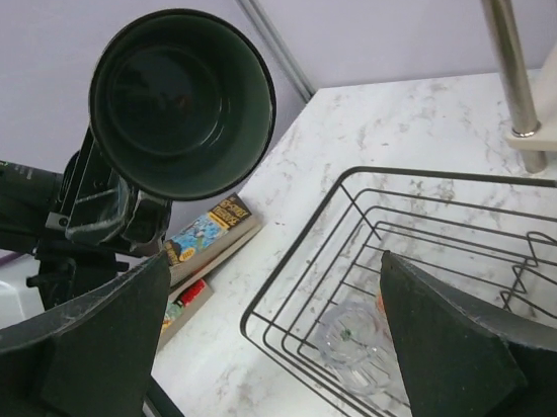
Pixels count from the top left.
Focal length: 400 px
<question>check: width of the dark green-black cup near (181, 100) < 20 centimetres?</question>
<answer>yep</answer>
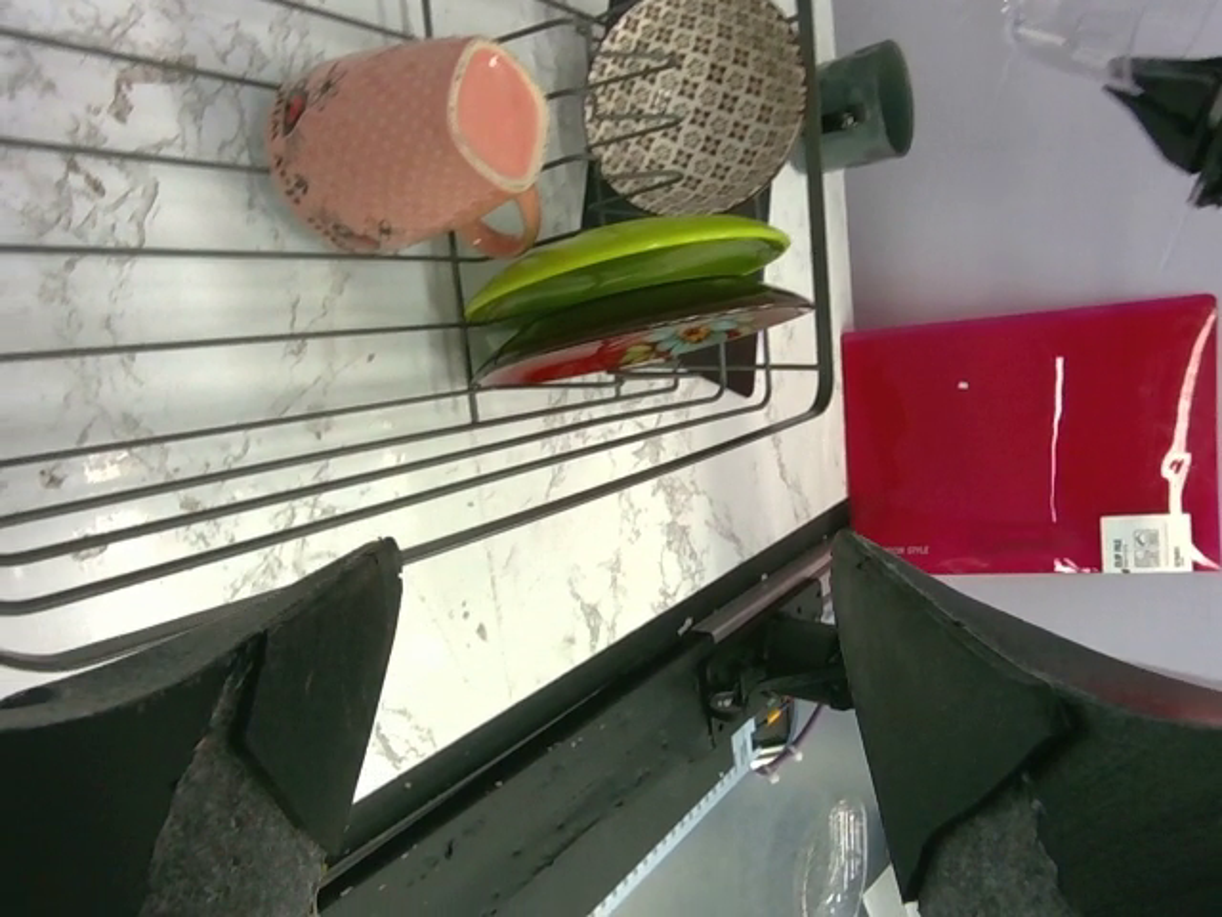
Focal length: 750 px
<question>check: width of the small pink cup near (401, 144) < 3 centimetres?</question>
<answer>nope</answer>
